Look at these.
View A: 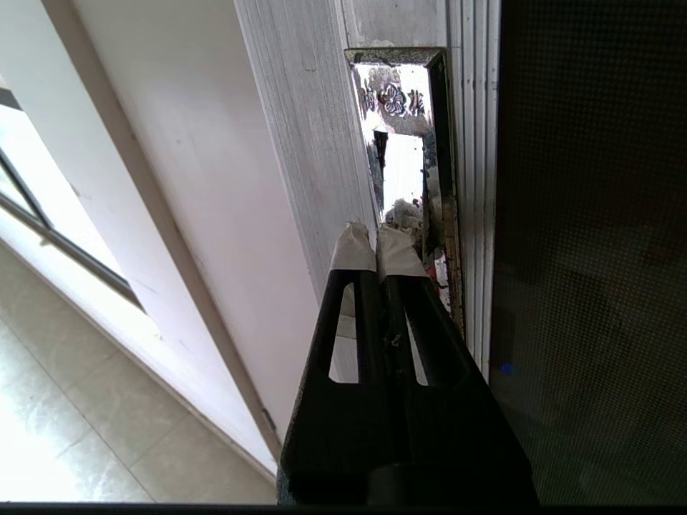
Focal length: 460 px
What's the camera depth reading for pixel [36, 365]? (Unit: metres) approx. 2.08 m
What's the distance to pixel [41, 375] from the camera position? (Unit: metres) approx. 2.03 m
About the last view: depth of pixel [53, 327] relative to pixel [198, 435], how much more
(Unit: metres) approx. 0.50 m
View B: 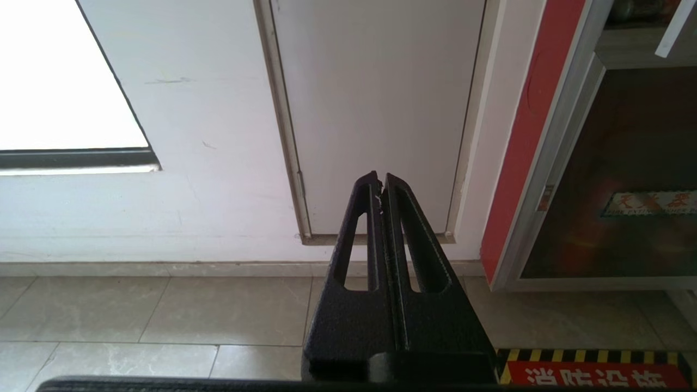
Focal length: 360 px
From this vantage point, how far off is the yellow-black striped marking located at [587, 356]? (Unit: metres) approx. 1.12 m
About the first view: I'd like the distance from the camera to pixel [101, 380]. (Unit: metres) approx. 1.97 m
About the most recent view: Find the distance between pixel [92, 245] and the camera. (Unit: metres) approx. 1.40 m
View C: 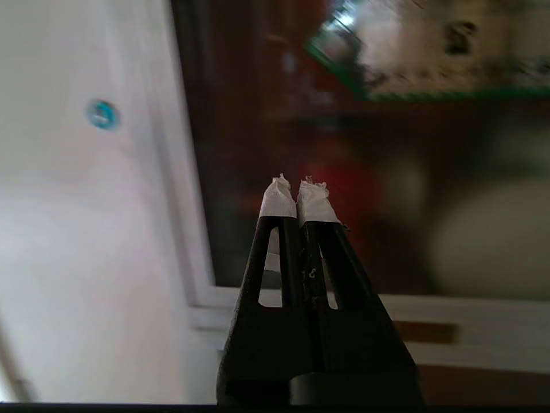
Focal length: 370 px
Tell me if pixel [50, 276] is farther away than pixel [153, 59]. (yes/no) yes
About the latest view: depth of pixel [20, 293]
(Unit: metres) approx. 0.86 m
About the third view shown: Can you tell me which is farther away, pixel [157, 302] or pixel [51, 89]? pixel [157, 302]
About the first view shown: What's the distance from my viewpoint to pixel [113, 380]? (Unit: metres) approx. 1.95 m
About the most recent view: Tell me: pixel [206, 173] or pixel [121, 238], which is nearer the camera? pixel [206, 173]
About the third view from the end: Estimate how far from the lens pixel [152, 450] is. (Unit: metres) approx. 1.70 m
